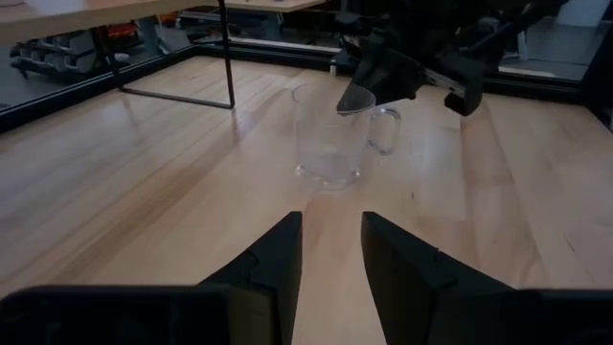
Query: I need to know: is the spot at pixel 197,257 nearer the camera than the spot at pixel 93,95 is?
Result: Yes.
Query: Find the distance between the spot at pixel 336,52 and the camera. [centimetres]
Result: 64.8 centimeters.
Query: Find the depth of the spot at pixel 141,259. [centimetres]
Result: 23.1 centimeters.
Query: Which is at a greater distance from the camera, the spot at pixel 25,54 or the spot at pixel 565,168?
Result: The spot at pixel 25,54.
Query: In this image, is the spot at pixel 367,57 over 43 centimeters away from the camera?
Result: No.
